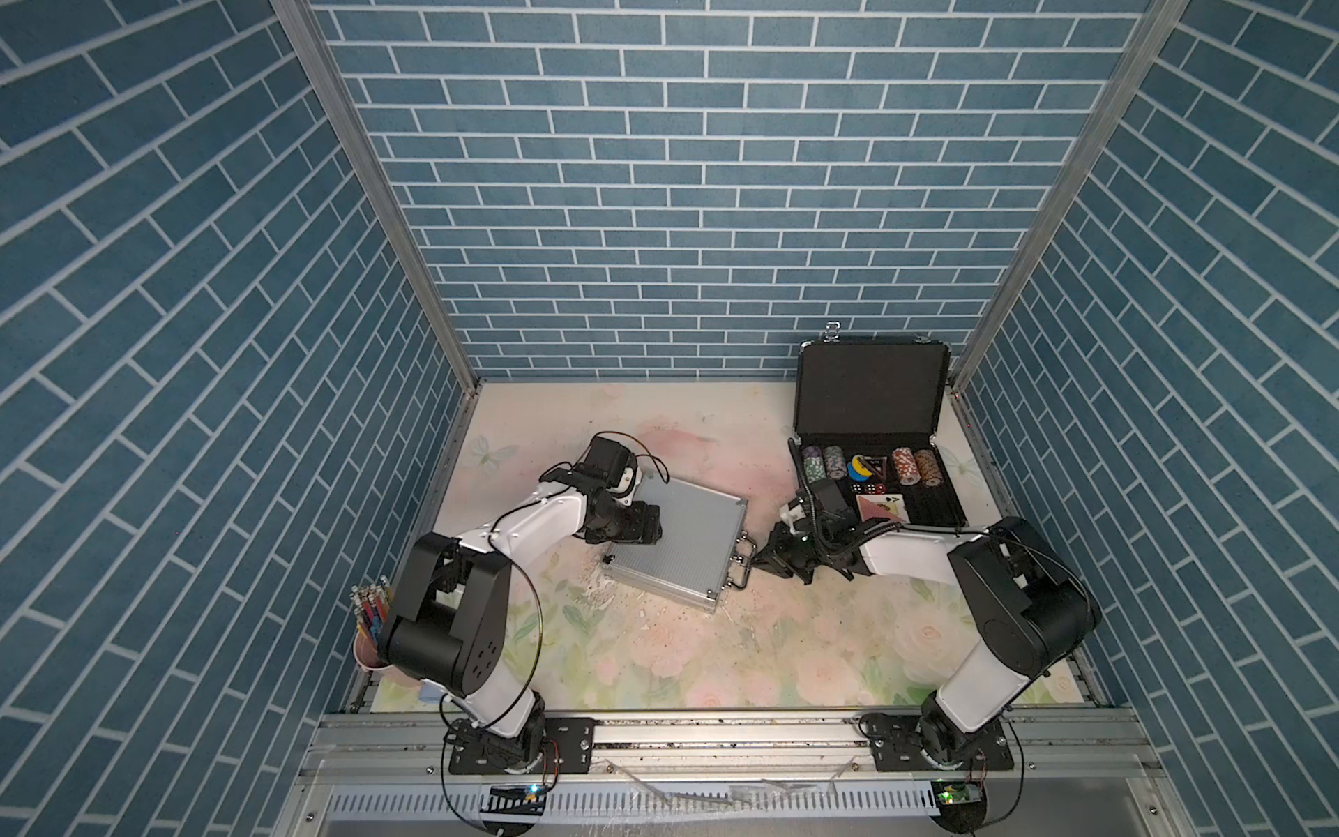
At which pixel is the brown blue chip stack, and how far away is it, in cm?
(930, 473), 102.2 cm
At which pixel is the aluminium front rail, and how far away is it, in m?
(343, 752), 0.761 m
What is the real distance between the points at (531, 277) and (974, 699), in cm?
101.6
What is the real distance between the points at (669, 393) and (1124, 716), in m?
0.995
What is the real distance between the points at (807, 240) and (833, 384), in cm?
28.5
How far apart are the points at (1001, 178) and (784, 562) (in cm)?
77.2
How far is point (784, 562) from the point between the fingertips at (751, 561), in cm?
10.2
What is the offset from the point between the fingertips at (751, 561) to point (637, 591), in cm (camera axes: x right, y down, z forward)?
-20.4, 4.6, -2.0
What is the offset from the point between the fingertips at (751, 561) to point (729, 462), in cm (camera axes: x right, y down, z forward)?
-3.0, -16.8, 16.1
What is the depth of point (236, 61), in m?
0.624
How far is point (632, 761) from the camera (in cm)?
74.4
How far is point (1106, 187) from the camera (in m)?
0.834
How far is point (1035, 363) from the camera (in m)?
0.999
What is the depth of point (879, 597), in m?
0.905
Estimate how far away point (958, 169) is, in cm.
88.9
